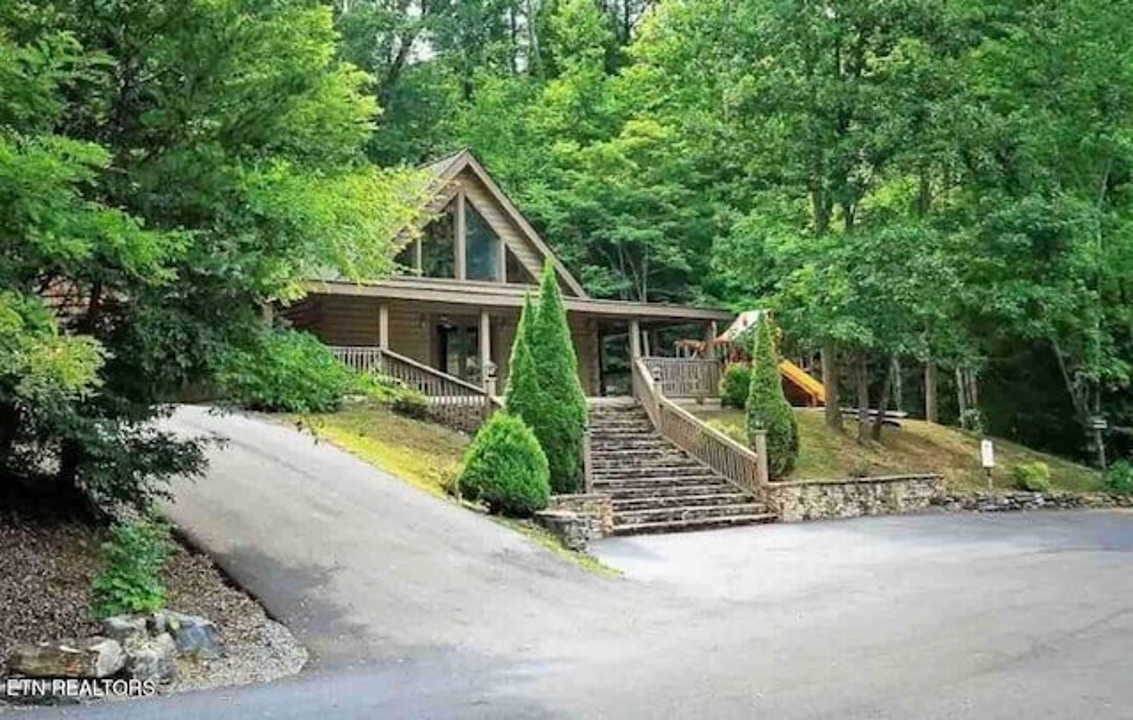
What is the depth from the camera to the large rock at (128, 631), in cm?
649.6
